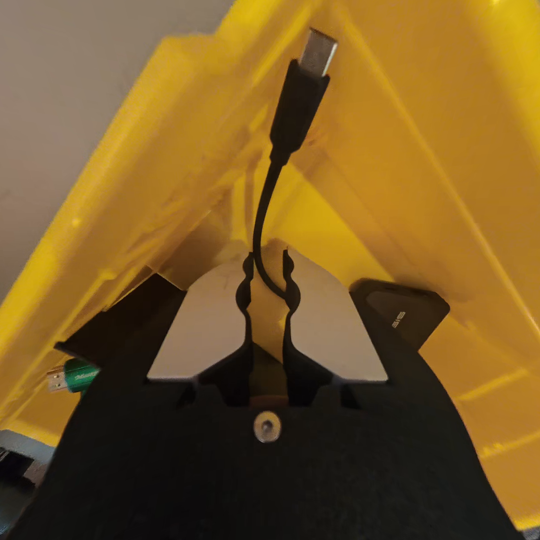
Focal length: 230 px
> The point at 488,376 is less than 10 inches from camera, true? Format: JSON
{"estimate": true}
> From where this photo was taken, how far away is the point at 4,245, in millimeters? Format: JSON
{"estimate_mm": 155}
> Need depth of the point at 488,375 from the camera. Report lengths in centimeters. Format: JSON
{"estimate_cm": 14.0}
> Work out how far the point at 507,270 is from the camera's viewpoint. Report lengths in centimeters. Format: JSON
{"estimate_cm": 8.3}
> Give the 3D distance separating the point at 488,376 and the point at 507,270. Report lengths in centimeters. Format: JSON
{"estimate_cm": 9.9}
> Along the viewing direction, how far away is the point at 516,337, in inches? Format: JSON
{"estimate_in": 4.5}
